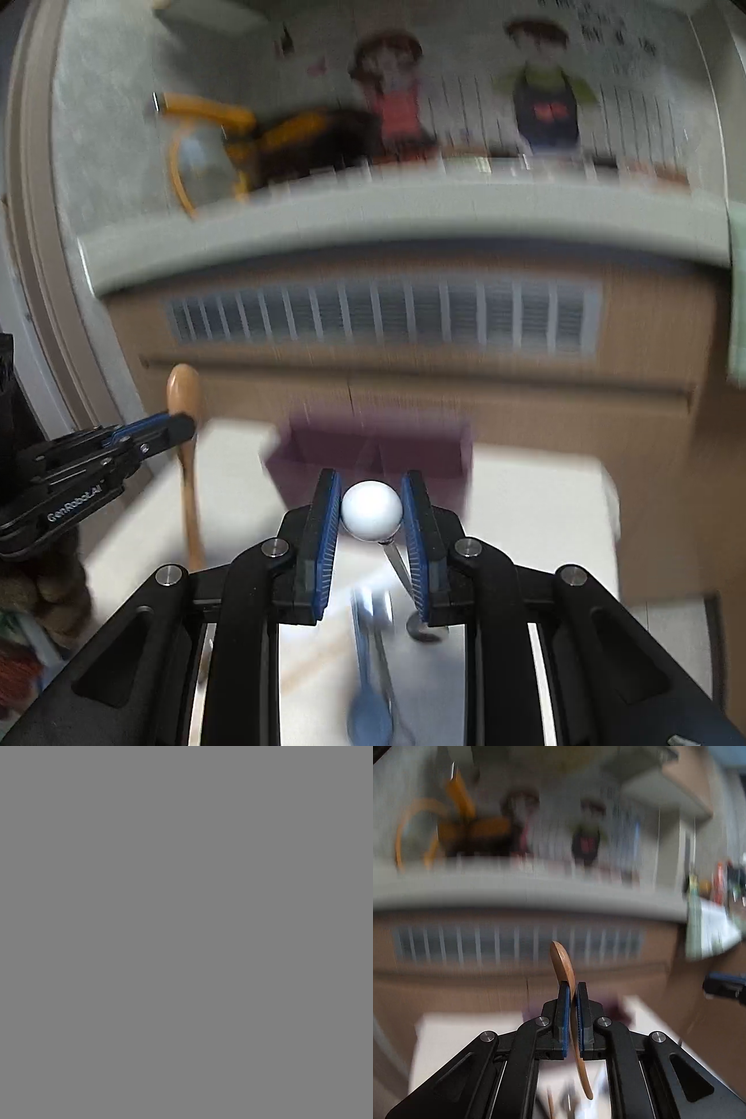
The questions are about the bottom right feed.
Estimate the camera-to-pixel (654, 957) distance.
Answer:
18.0 inches.
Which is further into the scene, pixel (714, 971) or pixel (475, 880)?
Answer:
Pixel (714, 971).
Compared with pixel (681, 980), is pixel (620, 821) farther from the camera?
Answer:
Yep.
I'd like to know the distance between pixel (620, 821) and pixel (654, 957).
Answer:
33.4 inches.
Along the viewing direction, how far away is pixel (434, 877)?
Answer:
8.9 inches.
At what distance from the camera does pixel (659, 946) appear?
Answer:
17.7 inches.
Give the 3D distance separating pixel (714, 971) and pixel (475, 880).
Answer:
38.8 inches.
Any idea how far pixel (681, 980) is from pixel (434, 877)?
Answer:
31.5 inches.
